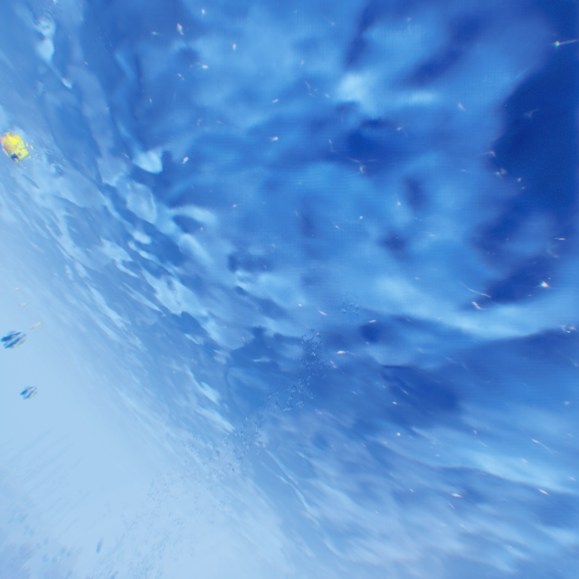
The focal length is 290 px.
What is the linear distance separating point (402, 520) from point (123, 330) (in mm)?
20571

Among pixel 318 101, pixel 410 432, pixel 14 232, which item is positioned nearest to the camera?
pixel 318 101

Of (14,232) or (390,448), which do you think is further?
(14,232)

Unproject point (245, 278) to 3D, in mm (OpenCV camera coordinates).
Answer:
(-1634, -421, 10781)

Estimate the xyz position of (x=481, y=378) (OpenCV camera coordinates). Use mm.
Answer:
(4973, 2305, 7488)

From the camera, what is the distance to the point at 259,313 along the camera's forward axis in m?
11.4

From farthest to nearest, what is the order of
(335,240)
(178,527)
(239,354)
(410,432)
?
(178,527)
(239,354)
(410,432)
(335,240)

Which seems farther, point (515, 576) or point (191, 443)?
point (191, 443)

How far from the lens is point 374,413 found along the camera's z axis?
10430 mm

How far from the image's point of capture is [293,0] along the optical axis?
5805 mm

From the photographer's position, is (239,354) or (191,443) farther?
(191,443)

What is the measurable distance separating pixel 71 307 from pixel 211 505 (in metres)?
27.4

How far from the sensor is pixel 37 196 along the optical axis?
714 inches

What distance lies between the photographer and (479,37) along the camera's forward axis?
467 cm

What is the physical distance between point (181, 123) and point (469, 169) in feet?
26.5

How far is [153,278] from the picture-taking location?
1482 cm

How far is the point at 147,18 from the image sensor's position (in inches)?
308

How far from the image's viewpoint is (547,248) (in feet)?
18.0

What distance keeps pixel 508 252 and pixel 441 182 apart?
6.43ft

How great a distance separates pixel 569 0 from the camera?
4035mm

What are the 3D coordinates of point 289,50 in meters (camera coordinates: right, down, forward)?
(0.01, -5.19, 6.27)

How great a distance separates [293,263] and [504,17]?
658 centimetres

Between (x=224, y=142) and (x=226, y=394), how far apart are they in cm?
1343
